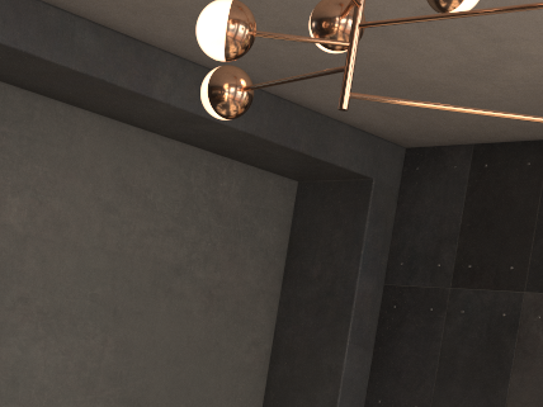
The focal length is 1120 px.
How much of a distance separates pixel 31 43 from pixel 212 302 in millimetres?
2668

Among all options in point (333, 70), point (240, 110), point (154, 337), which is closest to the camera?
point (333, 70)

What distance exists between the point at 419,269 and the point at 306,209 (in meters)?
1.02

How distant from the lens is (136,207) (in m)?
7.69

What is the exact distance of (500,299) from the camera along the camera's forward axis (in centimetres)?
771

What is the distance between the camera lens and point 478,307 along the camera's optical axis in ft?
25.6

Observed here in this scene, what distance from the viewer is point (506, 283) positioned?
7702 mm

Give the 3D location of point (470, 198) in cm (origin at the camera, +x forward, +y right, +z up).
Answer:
(807, 137, 2)

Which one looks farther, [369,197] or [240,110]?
[369,197]

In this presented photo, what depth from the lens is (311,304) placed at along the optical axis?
333 inches

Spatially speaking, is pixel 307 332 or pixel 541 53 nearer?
pixel 541 53

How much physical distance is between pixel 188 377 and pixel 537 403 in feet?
7.90

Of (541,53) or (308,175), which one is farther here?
(308,175)

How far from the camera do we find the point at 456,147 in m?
8.26

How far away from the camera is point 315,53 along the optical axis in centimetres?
659

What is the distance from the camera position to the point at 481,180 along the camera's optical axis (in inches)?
317

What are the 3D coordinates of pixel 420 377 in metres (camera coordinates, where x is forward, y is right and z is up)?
(7.99, 1.06, -1.23)

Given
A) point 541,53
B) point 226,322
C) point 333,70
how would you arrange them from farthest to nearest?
point 226,322 → point 541,53 → point 333,70

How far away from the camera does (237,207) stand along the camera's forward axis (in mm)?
8379

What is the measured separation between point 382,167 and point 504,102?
59.0 inches

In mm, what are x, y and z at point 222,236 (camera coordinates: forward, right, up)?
(8262, -355, -238)

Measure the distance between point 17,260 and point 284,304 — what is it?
7.89 ft

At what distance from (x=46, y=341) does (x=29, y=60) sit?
1852mm
